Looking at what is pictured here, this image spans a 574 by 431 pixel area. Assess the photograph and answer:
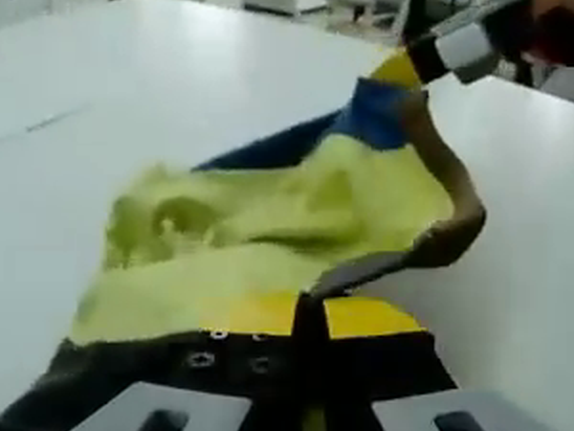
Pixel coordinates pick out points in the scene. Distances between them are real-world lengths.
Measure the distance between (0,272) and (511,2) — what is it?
1.212ft

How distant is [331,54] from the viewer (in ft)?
1.953

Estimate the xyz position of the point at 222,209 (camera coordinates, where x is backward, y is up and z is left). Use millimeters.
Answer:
(-255, 3, 40)

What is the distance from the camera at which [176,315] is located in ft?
0.595

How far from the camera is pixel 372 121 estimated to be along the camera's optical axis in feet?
0.792

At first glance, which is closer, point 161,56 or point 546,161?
point 546,161

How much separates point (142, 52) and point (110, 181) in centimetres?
35.7

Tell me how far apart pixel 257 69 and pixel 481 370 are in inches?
18.32

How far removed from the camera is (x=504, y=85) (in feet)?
1.755

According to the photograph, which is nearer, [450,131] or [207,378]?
[207,378]

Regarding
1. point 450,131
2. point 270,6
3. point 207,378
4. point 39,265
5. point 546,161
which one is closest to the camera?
point 207,378

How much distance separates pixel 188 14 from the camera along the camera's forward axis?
0.796m

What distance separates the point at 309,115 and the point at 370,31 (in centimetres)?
258.0

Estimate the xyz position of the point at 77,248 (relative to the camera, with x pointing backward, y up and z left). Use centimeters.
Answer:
(-25.5, -2.9, 14.3)

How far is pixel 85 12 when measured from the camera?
2.687ft

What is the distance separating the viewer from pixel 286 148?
0.954 ft

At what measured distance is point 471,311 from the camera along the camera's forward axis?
8.90 inches
